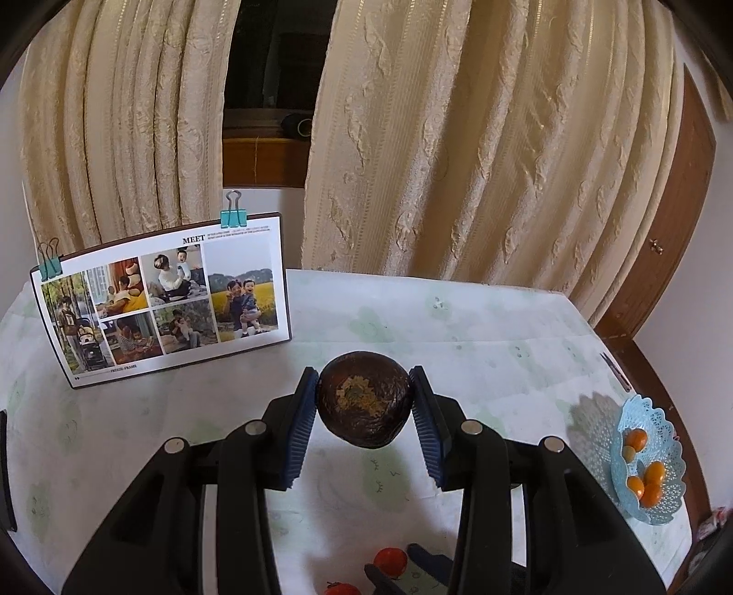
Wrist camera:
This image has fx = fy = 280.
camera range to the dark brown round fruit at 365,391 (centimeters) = 11
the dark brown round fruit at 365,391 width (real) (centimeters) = 4
